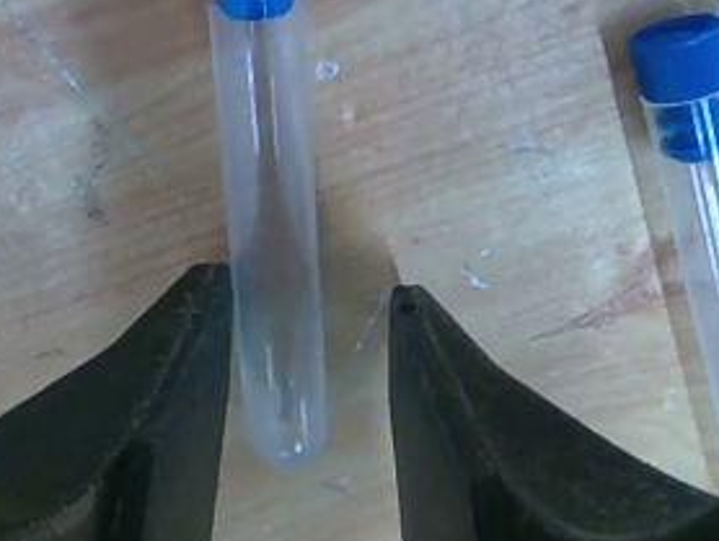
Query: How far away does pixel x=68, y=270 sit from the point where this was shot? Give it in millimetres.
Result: approx. 148 millimetres
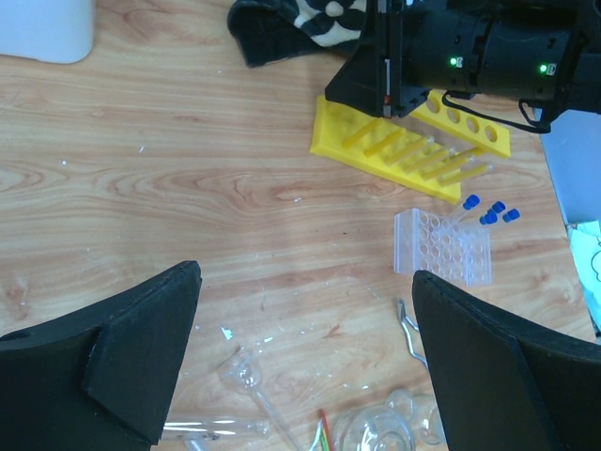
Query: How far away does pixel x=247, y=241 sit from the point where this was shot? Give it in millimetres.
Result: approx. 373 millimetres
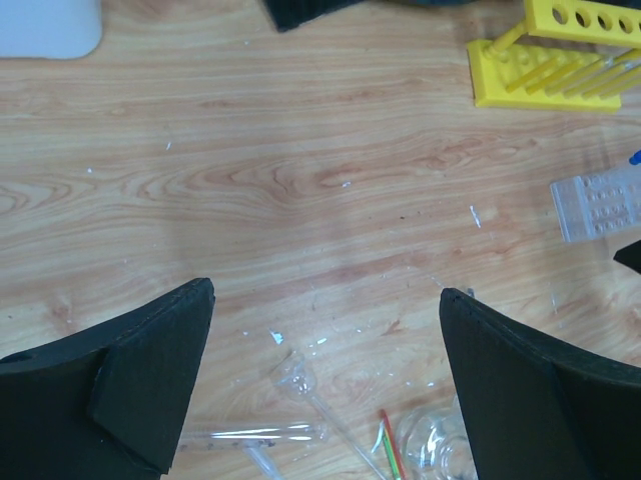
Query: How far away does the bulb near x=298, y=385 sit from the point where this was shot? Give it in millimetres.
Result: approx. 349 millimetres
